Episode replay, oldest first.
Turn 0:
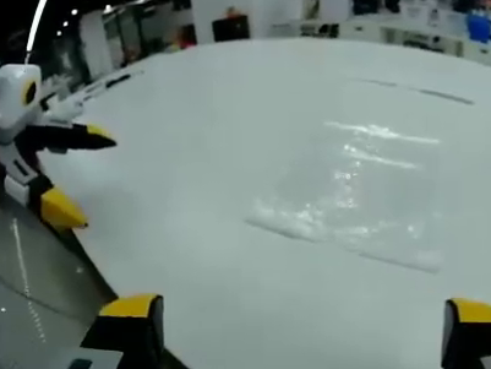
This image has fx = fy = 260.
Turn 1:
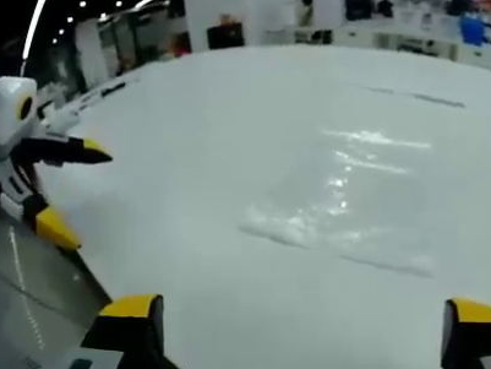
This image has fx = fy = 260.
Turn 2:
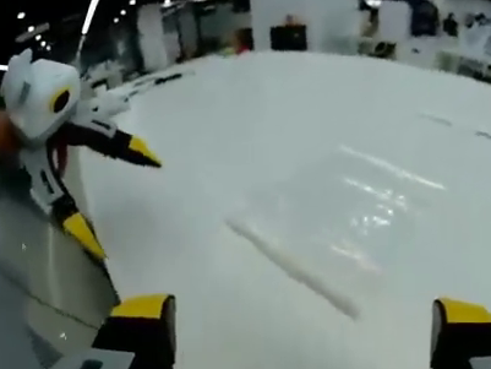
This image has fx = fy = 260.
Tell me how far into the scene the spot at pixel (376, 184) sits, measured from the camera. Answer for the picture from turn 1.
0.249 metres.
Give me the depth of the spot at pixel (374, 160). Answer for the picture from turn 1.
0.283 metres.
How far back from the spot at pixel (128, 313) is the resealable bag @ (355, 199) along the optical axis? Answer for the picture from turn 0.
0.145 metres.
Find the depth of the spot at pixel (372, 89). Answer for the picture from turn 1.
0.489 metres.
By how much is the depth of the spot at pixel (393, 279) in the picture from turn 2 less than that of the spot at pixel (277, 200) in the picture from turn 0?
0.073 metres.
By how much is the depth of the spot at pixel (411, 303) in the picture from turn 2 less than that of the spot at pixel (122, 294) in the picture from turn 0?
0.039 metres.
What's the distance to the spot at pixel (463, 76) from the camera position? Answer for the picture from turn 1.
0.536 metres.
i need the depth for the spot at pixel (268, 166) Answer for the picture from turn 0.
0.300 metres.
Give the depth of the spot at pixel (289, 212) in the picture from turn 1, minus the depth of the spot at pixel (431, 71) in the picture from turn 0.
-0.286 metres.
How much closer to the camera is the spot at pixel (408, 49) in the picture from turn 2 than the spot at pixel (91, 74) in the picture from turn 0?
2.261 metres.
